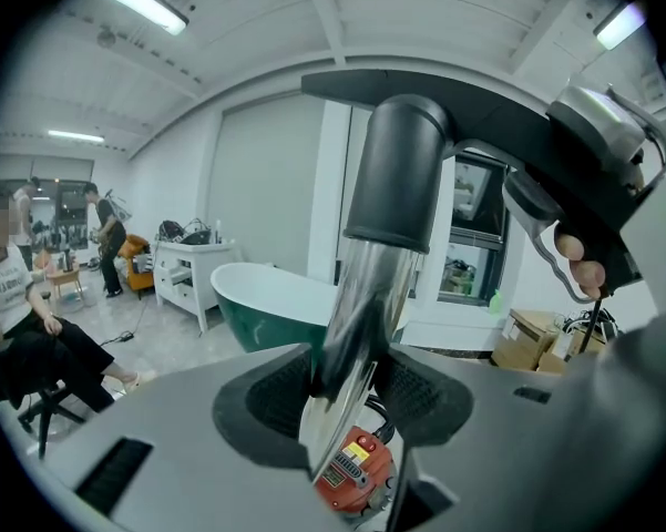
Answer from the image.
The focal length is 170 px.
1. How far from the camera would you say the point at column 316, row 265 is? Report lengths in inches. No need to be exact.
The point at column 316, row 265 sits about 56 inches away.
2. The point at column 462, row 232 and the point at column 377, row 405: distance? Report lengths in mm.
The distance is about 1538 millimetres.
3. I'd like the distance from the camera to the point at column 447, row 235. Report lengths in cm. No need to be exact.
The camera is 109 centimetres from the point at column 447, row 235.
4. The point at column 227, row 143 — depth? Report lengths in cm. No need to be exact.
Roughly 161 centimetres.
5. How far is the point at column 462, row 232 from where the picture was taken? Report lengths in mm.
It's roughly 1273 millimetres from the lens.
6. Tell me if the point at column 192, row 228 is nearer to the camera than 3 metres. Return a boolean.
True
